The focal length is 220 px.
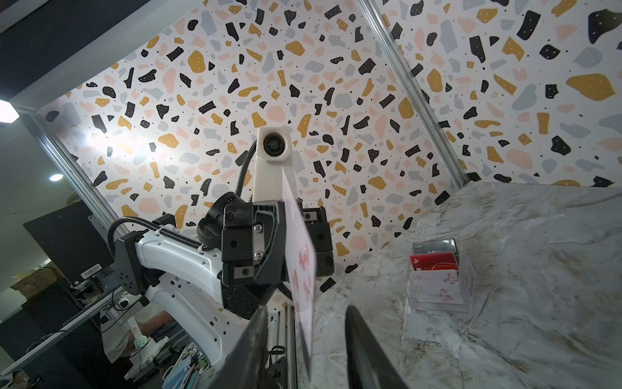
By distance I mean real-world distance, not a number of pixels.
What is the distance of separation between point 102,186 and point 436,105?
1.086 metres

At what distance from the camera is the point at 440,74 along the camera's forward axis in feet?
2.042

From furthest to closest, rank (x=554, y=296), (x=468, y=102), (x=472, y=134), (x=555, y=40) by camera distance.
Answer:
1. (x=472, y=134)
2. (x=468, y=102)
3. (x=555, y=40)
4. (x=554, y=296)

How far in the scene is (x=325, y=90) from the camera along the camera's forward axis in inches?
28.79

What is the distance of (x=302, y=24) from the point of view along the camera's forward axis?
71.2 centimetres

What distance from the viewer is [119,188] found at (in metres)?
0.695

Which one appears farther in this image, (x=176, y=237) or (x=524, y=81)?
(x=524, y=81)

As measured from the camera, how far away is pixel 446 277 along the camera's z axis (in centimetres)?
40.0

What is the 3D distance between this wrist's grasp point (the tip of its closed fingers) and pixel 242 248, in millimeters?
120

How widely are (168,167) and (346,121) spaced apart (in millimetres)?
605

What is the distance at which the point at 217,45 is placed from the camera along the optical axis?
70.6 centimetres

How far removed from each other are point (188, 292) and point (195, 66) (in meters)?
0.644

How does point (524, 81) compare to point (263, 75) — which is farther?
point (263, 75)

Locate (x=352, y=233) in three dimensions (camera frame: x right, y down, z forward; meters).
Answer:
(0.161, 0.137, 0.766)

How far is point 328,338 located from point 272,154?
1.551 feet

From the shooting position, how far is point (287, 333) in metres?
0.627

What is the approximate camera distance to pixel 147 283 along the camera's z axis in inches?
15.01

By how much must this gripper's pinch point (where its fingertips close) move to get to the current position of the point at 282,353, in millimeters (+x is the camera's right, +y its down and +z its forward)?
(-59, 337, 463)

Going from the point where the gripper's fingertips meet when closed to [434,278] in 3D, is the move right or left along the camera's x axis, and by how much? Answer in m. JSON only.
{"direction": "right", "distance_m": 0.245}

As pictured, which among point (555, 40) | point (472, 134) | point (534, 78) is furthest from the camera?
point (472, 134)

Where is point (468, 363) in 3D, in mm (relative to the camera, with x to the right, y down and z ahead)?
(233, 231, 313)

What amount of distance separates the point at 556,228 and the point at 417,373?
357mm

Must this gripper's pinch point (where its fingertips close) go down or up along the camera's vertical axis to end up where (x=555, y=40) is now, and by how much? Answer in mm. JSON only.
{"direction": "up", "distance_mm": 300}

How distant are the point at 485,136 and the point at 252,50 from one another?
0.739m

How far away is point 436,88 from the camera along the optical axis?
0.661 m

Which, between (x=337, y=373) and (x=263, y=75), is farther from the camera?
(x=263, y=75)

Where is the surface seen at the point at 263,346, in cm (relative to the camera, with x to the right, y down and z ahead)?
(-1.6, 5.4, 8.1)
